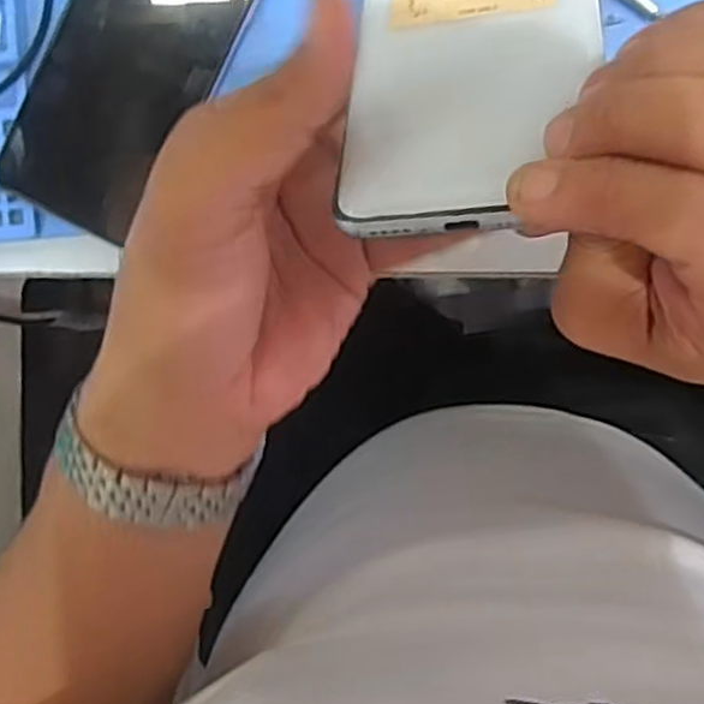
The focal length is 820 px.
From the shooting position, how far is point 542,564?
35.3cm

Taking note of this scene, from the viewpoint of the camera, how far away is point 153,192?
215 millimetres

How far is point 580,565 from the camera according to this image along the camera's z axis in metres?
0.35

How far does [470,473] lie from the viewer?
419mm

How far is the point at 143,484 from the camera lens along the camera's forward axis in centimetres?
26.6

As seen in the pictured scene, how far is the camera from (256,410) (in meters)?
0.26

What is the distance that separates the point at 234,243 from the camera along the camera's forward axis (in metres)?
0.22

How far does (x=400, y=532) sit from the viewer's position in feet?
1.26
